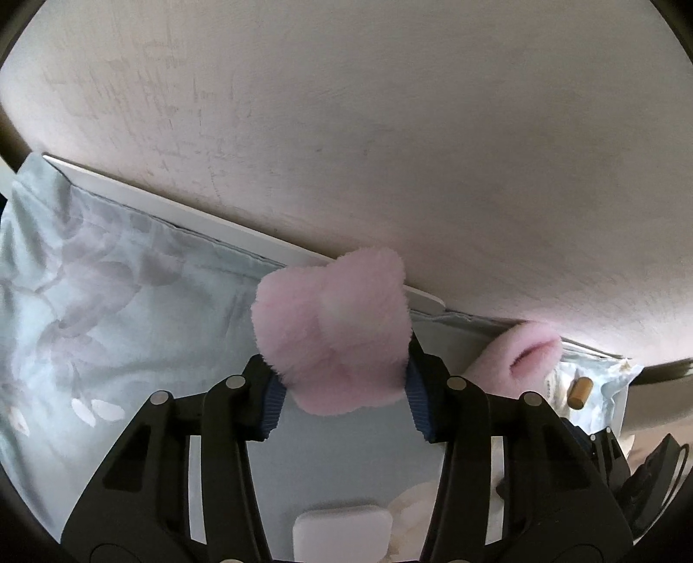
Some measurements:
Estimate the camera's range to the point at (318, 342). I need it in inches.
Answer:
3.5 in.
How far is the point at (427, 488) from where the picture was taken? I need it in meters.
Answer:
0.127 m.
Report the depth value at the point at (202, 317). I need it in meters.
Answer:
0.141 m.
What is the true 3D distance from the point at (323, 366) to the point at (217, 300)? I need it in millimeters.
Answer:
87 mm.
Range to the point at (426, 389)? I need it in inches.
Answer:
3.0 in.
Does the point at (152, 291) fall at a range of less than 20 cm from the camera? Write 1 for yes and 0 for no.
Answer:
1
